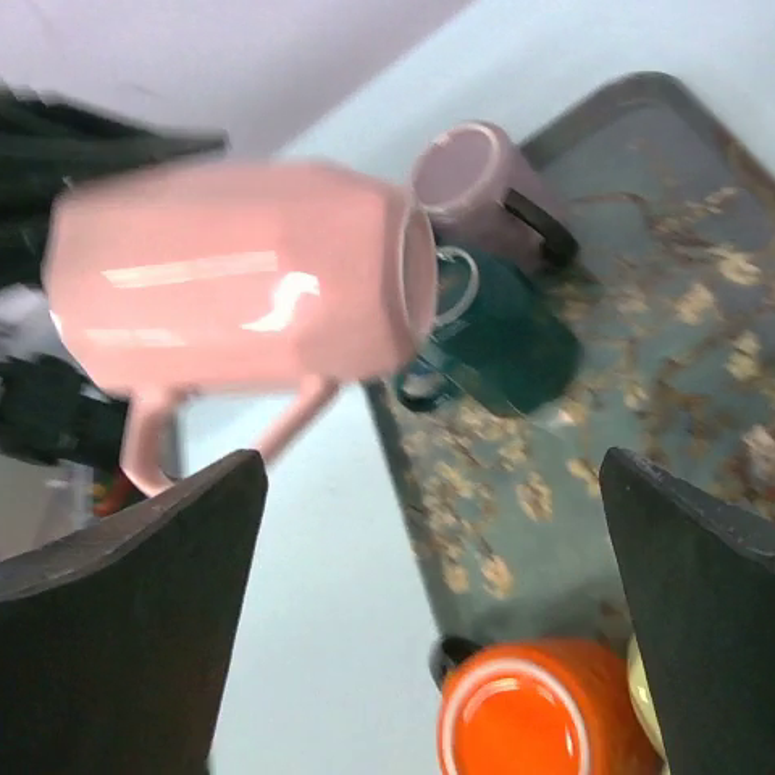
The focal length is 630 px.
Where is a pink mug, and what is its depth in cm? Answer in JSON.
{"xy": [265, 278], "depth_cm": 18.8}
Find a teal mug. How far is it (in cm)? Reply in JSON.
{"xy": [499, 347], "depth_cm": 35.3}
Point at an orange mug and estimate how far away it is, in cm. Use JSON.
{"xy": [535, 706], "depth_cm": 27.6}
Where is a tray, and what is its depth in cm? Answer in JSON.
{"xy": [749, 362], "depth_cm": 36.1}
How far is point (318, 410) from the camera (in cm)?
21.0
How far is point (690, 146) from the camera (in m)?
0.431
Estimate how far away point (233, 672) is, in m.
0.479
